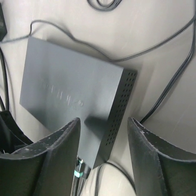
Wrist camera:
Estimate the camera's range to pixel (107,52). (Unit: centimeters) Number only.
16.5
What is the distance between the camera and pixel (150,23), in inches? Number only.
5.2
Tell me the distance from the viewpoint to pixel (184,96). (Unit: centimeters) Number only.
11.8
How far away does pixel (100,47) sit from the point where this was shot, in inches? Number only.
6.7
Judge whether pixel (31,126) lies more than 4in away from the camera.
yes
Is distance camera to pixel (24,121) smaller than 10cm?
no
